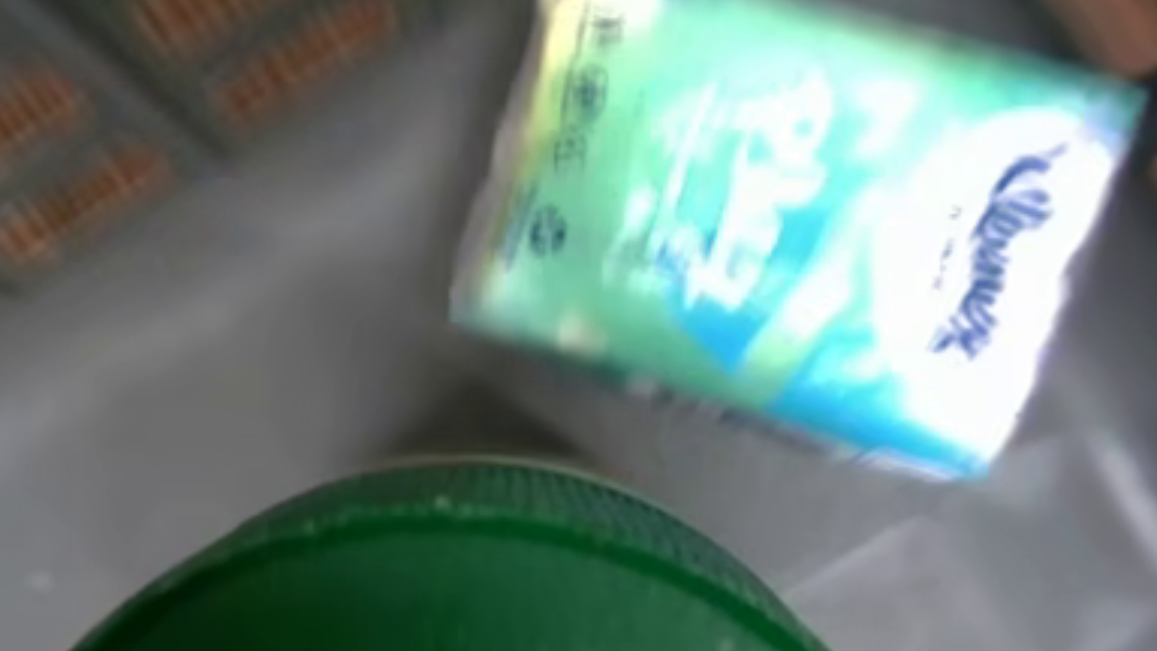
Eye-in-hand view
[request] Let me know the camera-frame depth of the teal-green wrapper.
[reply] I'd say 11.9 cm.
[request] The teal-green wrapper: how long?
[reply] About 7.3 cm.
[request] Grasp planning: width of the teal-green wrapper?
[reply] I'd say 4.9 cm.
